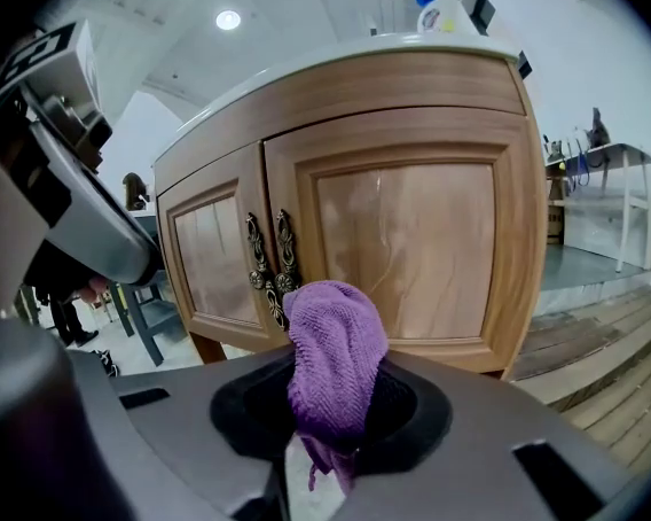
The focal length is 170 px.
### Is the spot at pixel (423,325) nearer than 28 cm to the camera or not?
yes

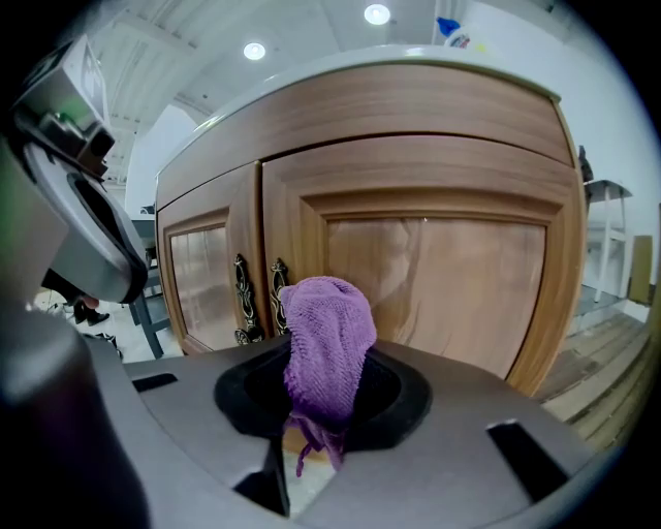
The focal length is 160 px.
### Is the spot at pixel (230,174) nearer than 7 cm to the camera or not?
no

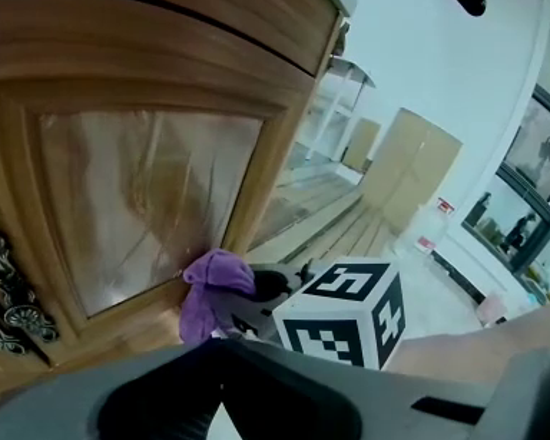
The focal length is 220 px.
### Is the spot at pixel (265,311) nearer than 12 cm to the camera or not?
no

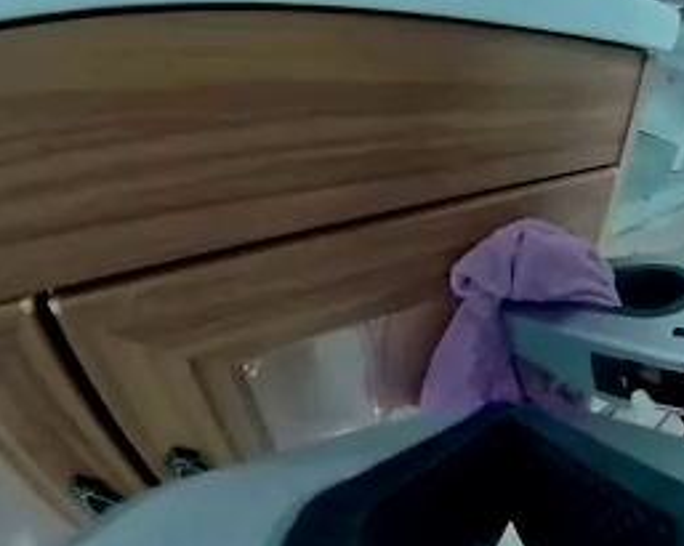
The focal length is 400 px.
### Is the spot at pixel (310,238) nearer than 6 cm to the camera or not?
no

